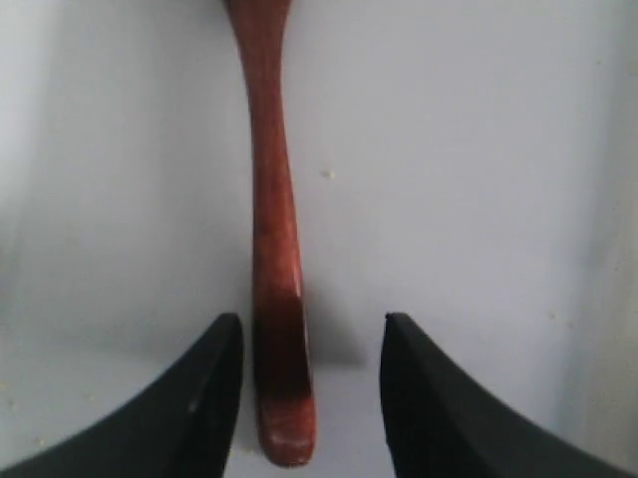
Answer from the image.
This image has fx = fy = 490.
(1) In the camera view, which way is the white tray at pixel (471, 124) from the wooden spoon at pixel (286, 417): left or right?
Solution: Right
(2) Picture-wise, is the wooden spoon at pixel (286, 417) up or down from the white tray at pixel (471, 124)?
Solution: Down
